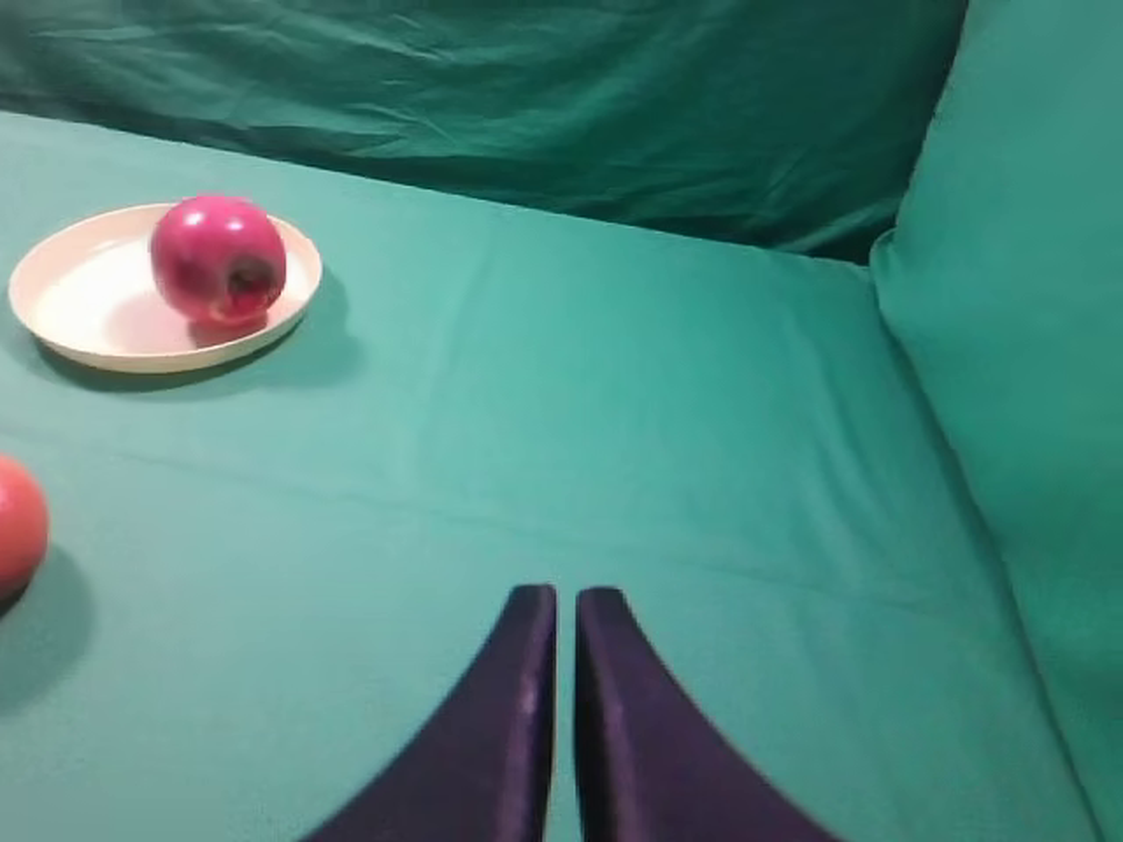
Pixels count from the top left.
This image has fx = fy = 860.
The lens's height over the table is 13.8in.
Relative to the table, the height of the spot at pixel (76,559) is 0.0in.
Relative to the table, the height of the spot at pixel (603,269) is 0.0in.
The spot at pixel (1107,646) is 2.0in above the table.
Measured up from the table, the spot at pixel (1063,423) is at 3.7in.
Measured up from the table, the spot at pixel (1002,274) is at 4.3in.
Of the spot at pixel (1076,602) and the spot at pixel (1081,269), the spot at pixel (1076,602) is lower.
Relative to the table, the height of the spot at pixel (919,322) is 1.2in.
